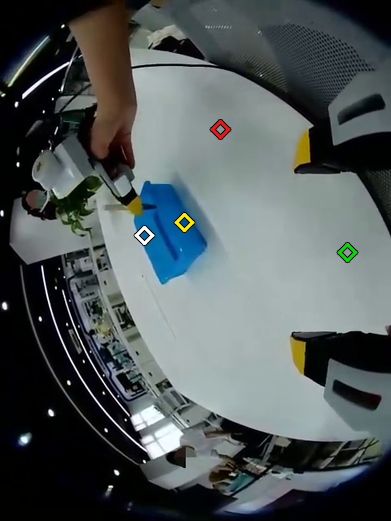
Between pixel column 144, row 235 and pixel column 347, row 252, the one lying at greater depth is pixel column 144, row 235.
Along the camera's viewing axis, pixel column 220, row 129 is 21 cm out.
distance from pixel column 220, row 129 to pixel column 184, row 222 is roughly 16 cm
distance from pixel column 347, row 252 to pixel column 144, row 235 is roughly 36 cm
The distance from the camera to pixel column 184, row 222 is 28 cm.
